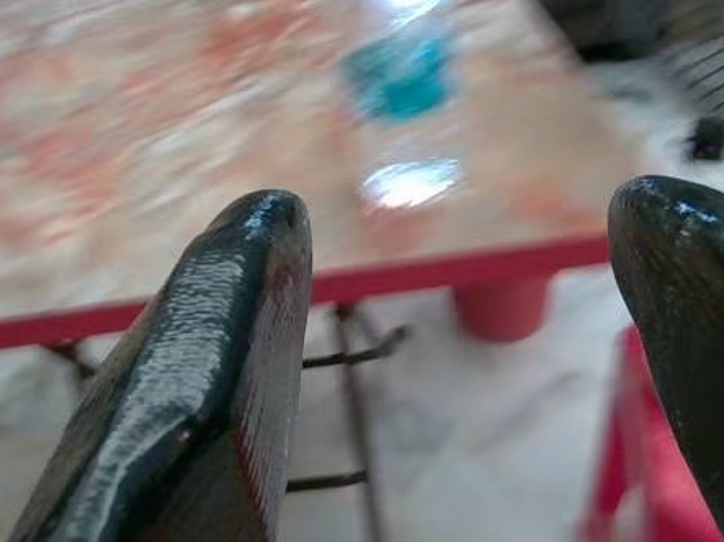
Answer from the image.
the spot at pixel (100, 320) observed depth - 0.333 metres
sensor-to-spot at pixel (144, 177) distance - 0.448 metres
closer to camera (the spot at pixel (259, 536) vs the spot at pixel (121, 168)) - the spot at pixel (259, 536)
point-to-point distance the spot at pixel (144, 177)–the spot at pixel (100, 320) - 0.146 metres
the spot at pixel (335, 180) depth from viewpoint - 0.391 metres
the spot at pixel (605, 175) depth (from camera) - 0.351 metres
the spot at pixel (102, 103) z-depth - 0.589 metres
